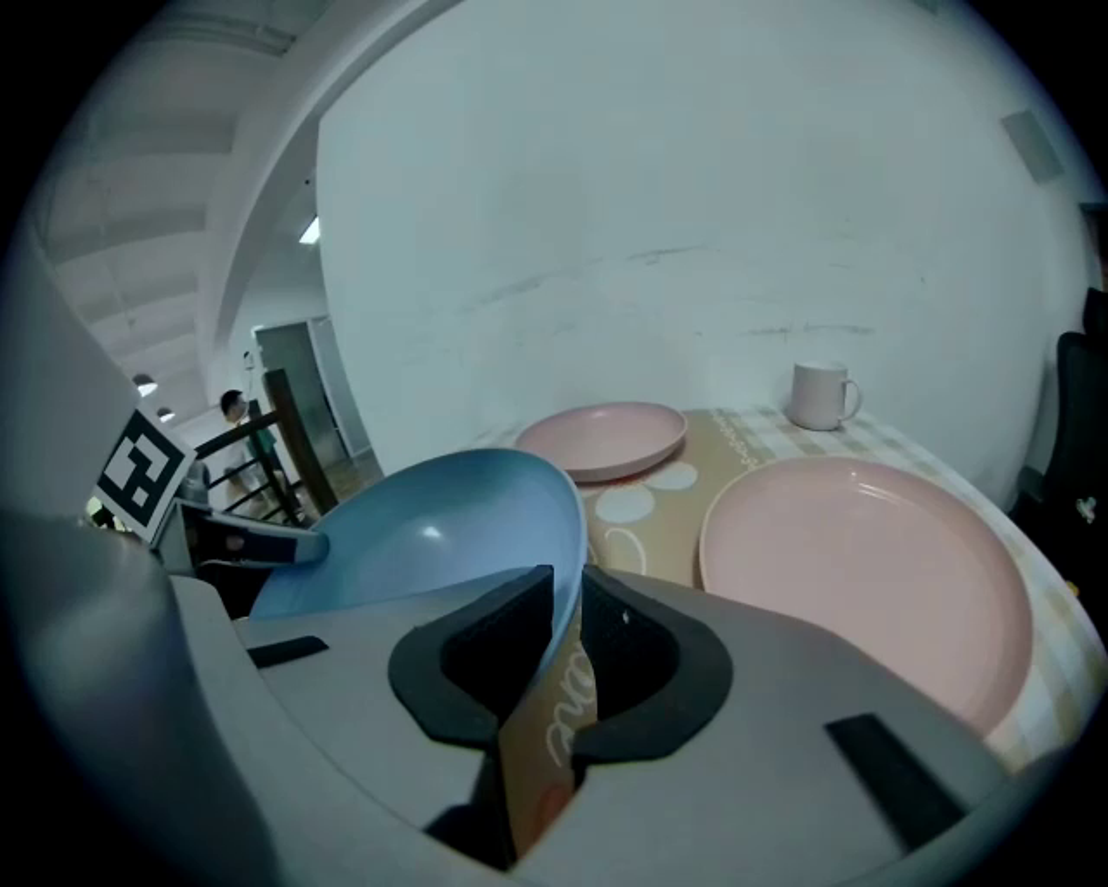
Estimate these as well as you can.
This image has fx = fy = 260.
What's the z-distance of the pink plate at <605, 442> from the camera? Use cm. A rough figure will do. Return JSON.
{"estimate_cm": 41}
